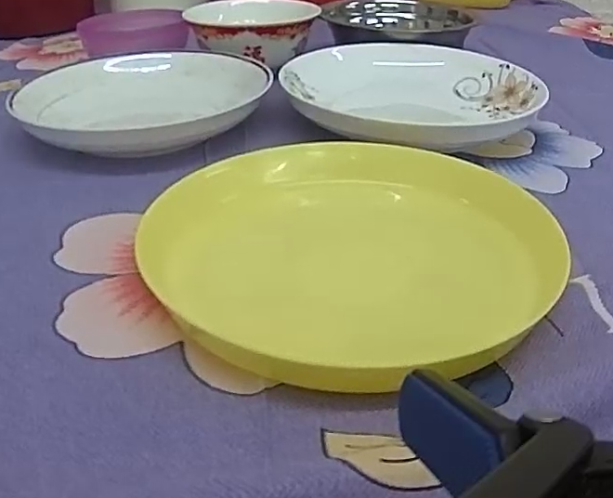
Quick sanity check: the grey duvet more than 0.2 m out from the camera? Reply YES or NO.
can't see any grey duvet
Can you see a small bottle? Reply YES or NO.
NO
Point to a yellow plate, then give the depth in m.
(354, 263), 0.30 m
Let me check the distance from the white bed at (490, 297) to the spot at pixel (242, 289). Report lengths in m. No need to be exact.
not in view
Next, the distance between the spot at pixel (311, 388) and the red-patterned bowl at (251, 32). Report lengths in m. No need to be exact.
0.34 m
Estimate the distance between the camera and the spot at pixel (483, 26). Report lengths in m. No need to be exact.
0.71 m
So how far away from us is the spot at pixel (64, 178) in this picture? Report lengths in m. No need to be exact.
0.38 m
